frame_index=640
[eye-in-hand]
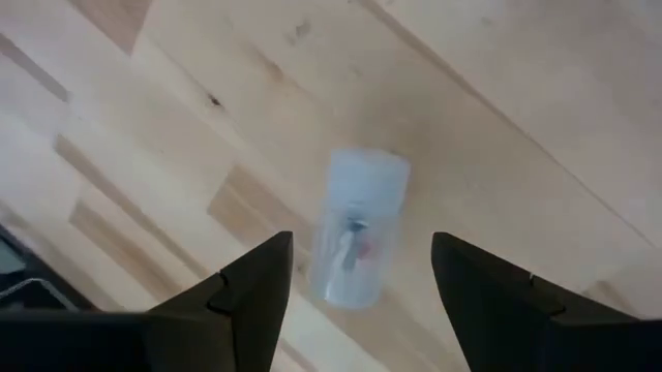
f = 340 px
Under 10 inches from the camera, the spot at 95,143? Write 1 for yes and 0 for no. 1
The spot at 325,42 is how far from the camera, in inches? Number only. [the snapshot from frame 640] 5.3
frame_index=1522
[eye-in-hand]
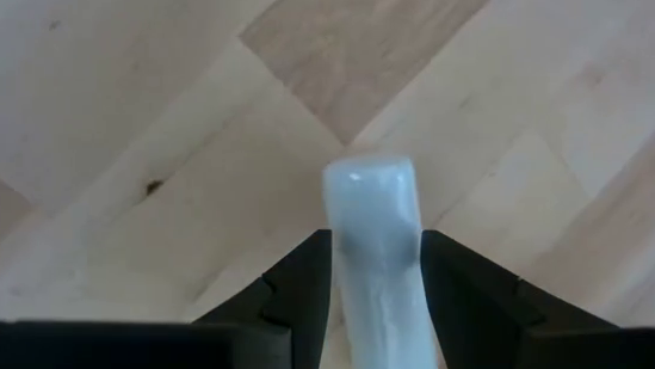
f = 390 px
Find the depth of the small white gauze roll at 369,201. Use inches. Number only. 4.5
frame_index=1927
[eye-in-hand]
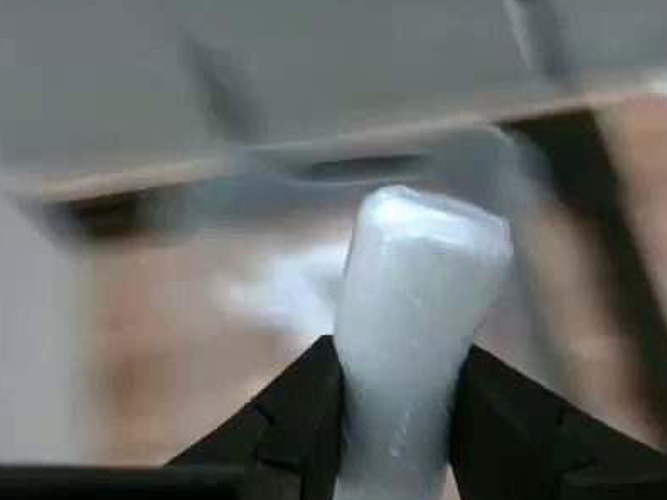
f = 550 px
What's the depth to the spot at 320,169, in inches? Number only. 12.2
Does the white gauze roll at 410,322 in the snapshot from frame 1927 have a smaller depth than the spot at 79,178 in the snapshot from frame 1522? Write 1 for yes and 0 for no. 1
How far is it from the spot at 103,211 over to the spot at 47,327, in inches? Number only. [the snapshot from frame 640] 8.2
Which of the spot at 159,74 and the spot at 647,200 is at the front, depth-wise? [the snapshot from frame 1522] spot at 159,74
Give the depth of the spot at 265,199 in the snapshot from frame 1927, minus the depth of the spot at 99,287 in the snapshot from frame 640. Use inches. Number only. 2.5
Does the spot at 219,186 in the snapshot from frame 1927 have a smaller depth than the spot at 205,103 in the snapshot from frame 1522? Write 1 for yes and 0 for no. 0
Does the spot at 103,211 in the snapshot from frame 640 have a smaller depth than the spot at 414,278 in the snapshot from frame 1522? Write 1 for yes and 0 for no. 0
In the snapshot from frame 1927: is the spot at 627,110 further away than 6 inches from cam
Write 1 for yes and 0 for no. 1
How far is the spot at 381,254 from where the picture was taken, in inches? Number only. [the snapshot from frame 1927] 3.3
